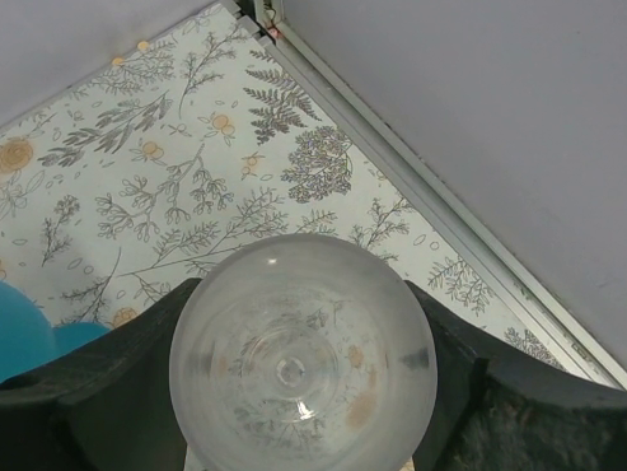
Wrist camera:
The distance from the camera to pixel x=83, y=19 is 38 centimetres.
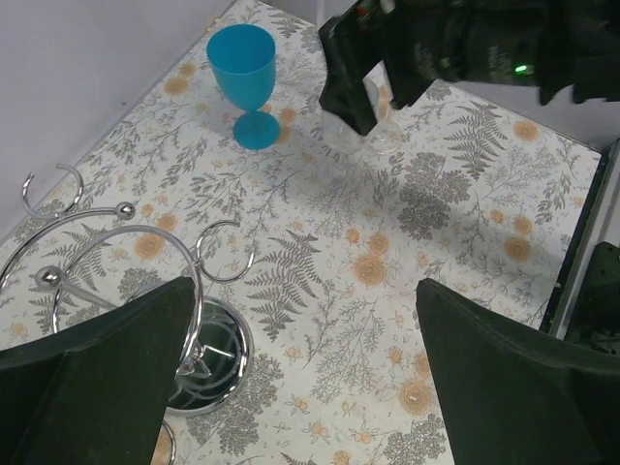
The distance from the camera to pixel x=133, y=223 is 55 centimetres.
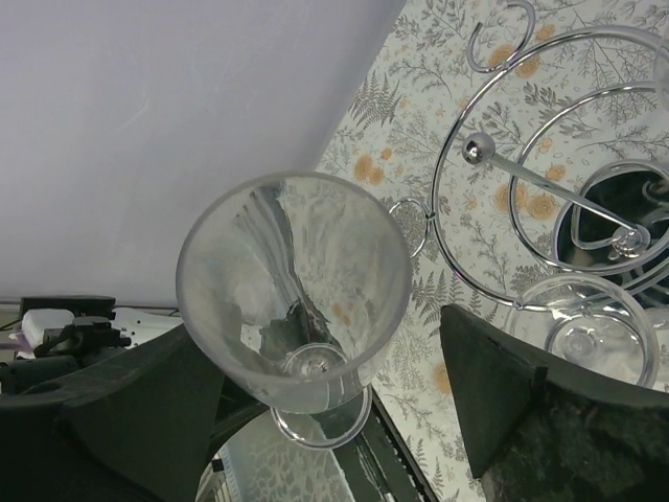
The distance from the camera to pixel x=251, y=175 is 84 centimetres.
